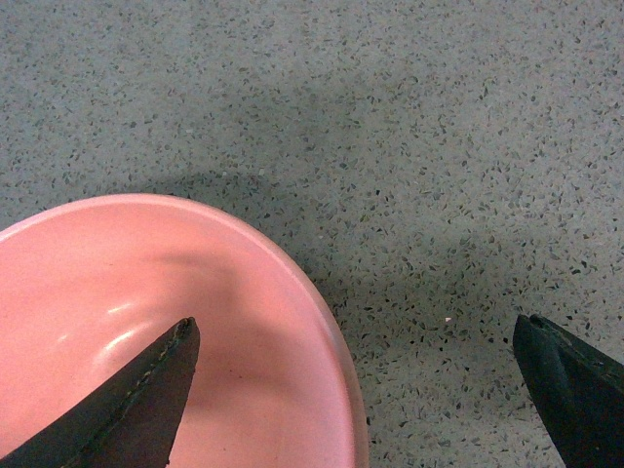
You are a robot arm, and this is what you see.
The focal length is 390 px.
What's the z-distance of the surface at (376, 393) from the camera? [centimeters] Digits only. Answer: 14.2
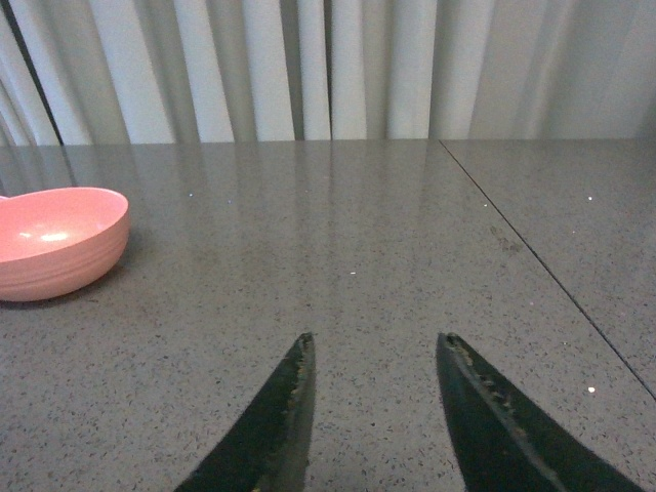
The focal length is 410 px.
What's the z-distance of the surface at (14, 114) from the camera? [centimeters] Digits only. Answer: 70.1
